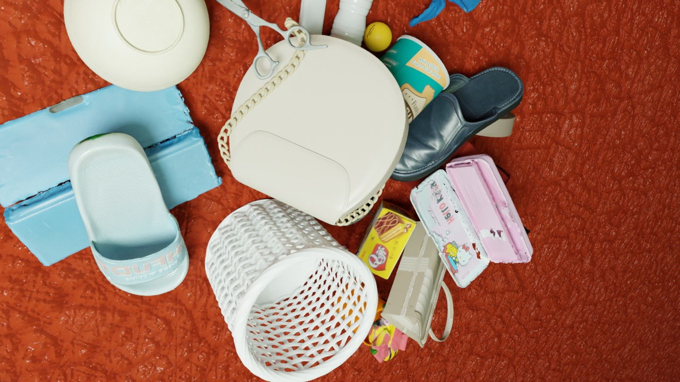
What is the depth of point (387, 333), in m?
0.777
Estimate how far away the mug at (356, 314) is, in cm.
84.3
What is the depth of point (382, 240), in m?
0.774
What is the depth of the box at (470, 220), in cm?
74.7
